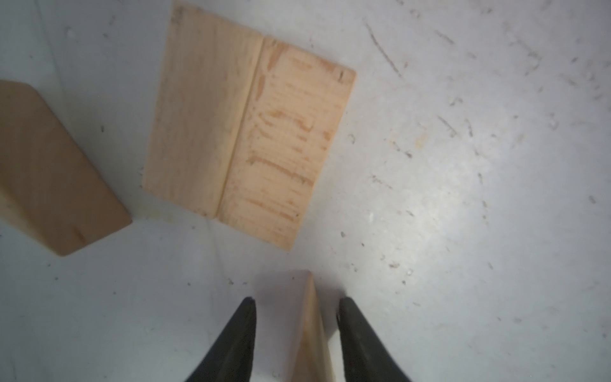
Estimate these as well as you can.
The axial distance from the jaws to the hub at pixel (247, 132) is 0.7cm.
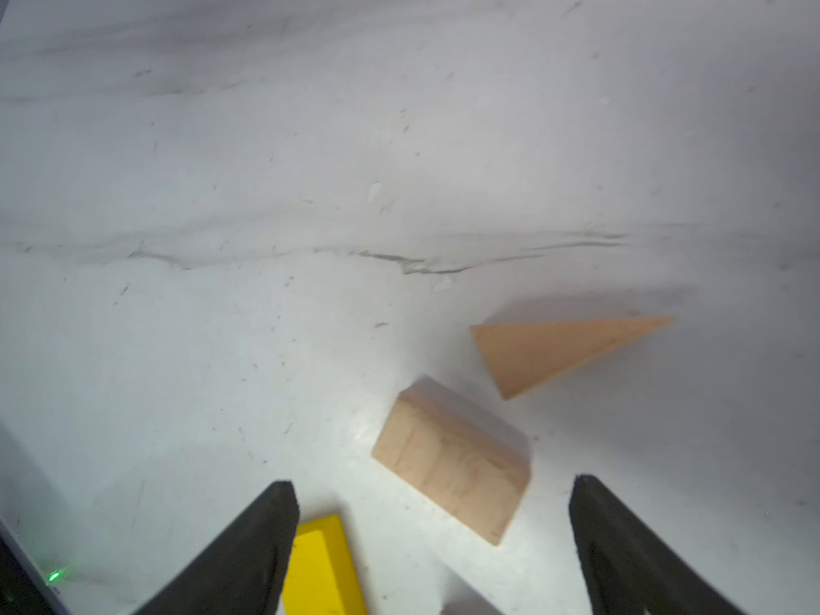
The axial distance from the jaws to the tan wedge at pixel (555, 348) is 3.6cm.
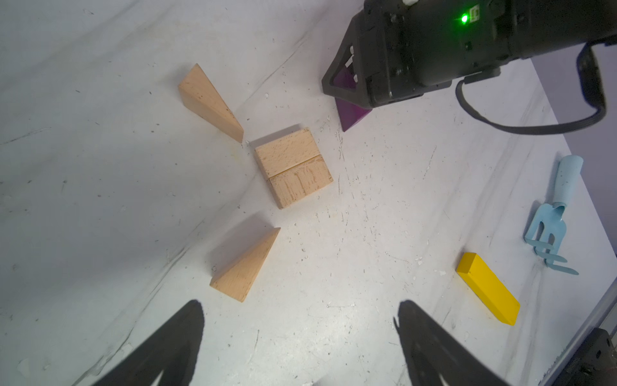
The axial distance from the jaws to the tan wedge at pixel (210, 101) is 12.7cm.
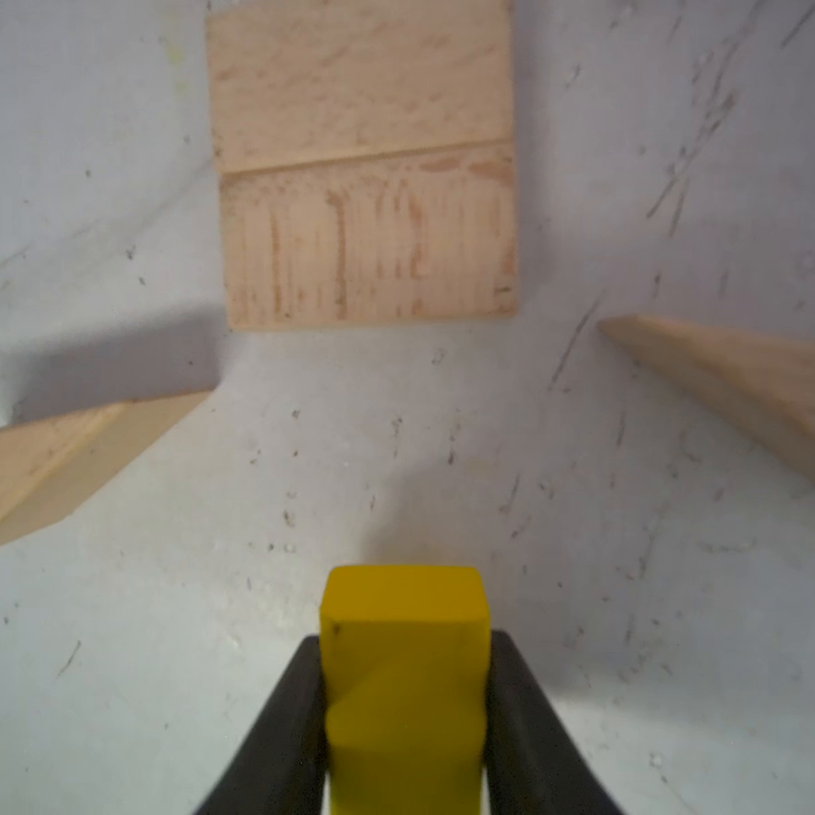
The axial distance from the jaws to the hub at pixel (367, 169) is 3.6cm.
